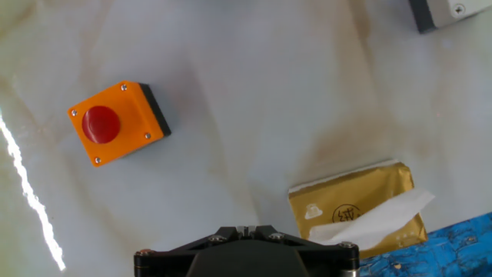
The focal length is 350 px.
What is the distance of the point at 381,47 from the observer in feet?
1.364

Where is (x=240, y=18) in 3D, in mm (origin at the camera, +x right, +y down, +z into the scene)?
(-11, -152, 426)

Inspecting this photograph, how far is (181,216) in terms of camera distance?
462 millimetres

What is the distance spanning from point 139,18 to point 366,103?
0.987 feet

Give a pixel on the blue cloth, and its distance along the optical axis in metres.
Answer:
[438, 252], 0.433 metres

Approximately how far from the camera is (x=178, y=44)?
43.6 centimetres

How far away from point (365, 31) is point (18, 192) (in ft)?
1.649

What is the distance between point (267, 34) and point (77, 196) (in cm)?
33.0

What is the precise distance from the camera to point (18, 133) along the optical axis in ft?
1.540

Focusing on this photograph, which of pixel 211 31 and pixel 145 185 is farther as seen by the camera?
pixel 145 185

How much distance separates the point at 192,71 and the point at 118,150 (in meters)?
0.131

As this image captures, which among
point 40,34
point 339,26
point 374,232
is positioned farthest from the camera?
point 40,34

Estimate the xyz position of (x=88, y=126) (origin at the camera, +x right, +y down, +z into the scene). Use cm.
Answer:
(-17.0, -1.7, 37.0)

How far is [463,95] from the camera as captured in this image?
414mm

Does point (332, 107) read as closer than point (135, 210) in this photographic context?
Yes

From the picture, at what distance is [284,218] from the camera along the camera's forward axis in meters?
0.449

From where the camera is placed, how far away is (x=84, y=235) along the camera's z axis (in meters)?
0.478

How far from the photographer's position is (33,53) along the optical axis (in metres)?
0.454
